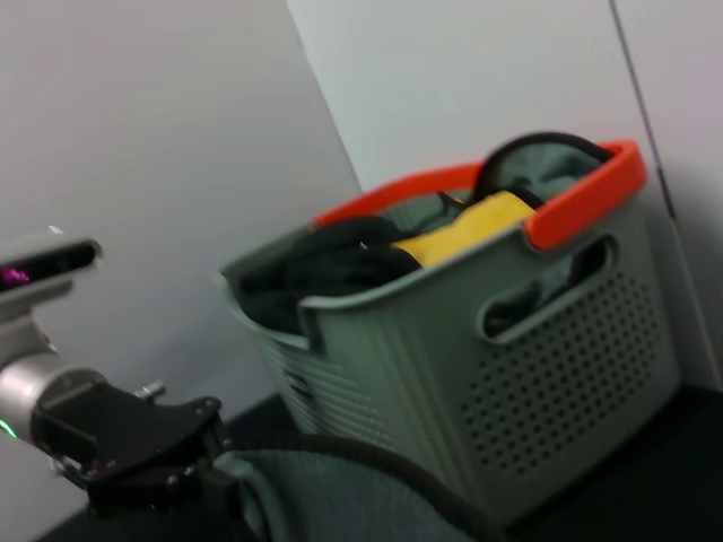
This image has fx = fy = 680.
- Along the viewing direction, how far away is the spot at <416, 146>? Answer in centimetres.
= 76.0
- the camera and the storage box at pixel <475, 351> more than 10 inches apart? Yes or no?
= Yes.
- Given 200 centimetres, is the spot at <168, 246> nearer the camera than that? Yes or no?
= Yes.
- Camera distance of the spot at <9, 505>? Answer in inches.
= 28.4
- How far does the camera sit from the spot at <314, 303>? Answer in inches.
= 17.1
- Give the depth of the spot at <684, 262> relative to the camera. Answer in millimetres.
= 556
